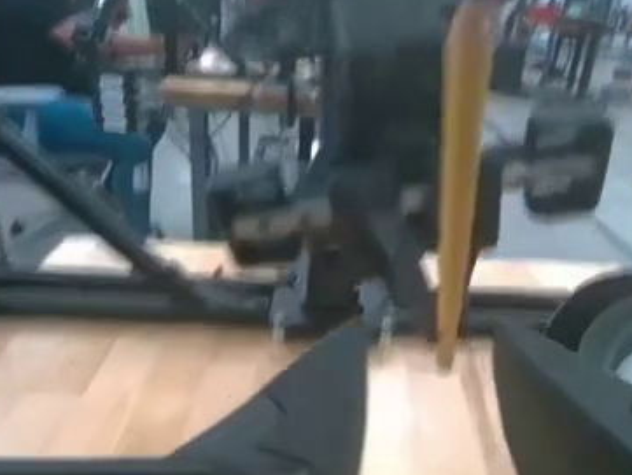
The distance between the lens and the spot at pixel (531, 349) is 8.5cm.
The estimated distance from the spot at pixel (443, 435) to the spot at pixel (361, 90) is 31.6cm.
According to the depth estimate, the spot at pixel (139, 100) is 187.9cm from the camera.
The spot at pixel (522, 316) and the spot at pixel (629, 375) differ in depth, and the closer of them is the spot at pixel (629, 375).
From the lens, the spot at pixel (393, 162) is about 25.6cm away.
